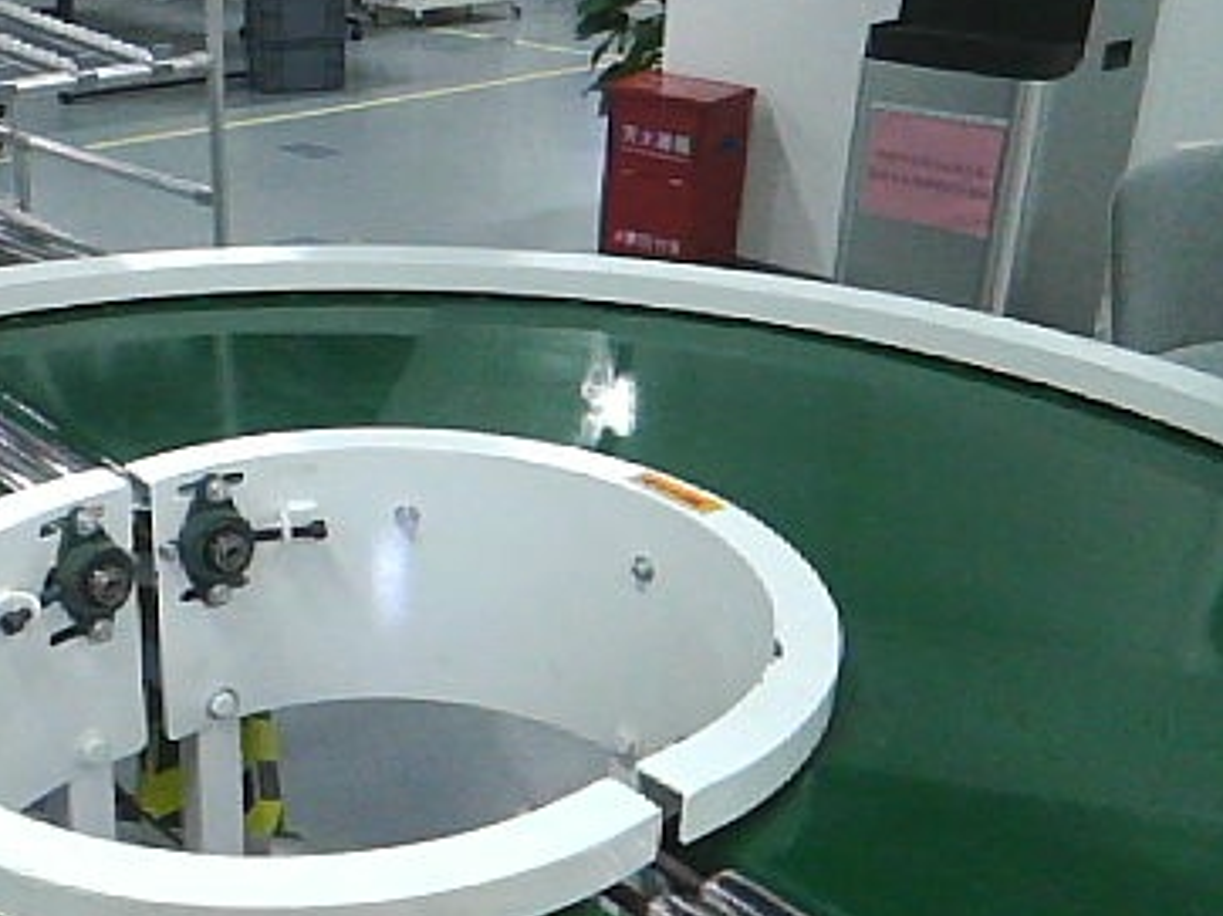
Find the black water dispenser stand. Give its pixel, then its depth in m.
(988, 126), 3.210 m
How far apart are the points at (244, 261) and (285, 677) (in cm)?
58.4
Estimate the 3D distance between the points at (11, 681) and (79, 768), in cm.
11.6
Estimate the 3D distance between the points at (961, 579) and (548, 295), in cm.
68.6
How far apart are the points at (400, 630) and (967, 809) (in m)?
0.545
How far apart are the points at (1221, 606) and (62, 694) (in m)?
0.835
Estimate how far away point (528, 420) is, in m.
1.466
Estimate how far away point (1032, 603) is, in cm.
116.3
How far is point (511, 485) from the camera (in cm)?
128.8
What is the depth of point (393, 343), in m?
1.795
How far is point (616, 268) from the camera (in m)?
1.744
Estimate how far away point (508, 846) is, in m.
0.824
